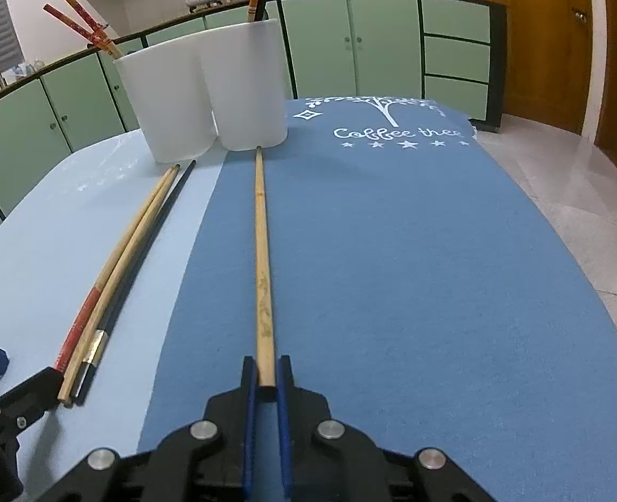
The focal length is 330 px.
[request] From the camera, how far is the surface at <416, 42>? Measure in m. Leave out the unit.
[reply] 1.39
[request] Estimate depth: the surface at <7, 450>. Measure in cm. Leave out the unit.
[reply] 6
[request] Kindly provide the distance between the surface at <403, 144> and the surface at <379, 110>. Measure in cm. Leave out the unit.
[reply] 10
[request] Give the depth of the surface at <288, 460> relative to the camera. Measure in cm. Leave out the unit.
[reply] 6
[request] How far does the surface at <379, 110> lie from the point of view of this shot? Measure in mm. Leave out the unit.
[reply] 355
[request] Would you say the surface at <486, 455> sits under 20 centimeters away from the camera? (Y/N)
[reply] Y
